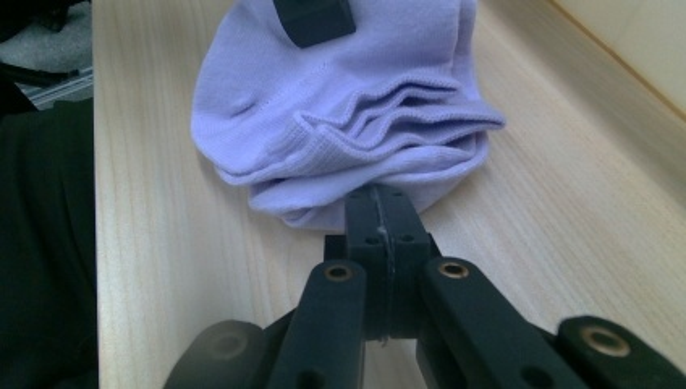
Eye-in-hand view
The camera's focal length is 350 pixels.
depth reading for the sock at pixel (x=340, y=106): 0.116 m.
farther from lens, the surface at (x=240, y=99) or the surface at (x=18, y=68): The surface at (x=18, y=68).
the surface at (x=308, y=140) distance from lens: 0.095 m.
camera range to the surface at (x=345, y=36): 0.120 m.
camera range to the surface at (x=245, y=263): 0.121 m.
